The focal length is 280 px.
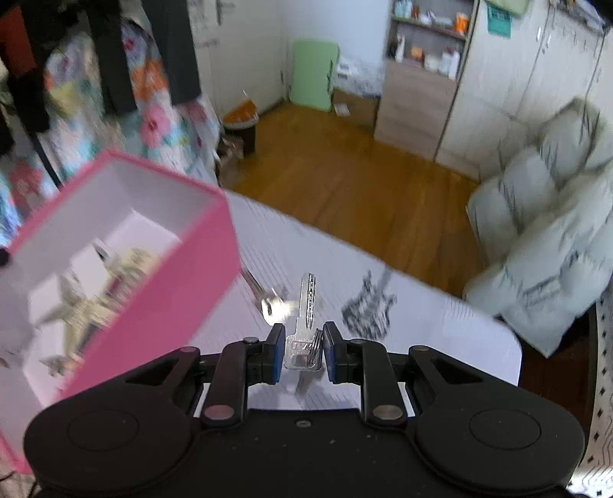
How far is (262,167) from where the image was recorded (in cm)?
160.9

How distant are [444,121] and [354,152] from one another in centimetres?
65.0

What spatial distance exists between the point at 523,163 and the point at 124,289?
3.152 ft

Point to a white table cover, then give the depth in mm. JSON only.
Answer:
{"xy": [440, 325], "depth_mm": 276}

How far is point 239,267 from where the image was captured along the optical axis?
29.5 cm

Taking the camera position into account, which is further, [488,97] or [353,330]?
[488,97]

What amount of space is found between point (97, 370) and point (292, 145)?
72.58 inches

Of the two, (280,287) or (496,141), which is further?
(496,141)

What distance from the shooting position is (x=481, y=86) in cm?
117.2

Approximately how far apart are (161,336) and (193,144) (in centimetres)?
107.5

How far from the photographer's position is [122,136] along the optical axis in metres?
0.79

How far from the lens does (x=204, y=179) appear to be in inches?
45.53

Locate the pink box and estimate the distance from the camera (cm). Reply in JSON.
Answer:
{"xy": [165, 299], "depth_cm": 19.7}

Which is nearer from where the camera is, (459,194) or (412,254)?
(412,254)

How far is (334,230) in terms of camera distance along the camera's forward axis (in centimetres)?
132.9

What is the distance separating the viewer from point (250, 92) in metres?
1.79

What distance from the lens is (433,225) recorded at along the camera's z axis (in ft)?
4.53

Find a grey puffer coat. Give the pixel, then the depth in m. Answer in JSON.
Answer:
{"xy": [544, 238], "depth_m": 0.456}

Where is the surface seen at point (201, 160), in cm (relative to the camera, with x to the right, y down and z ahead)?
(-43.1, -45.6, 111.3)

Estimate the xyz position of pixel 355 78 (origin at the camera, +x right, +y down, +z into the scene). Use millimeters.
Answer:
(379, -1320, 1666)
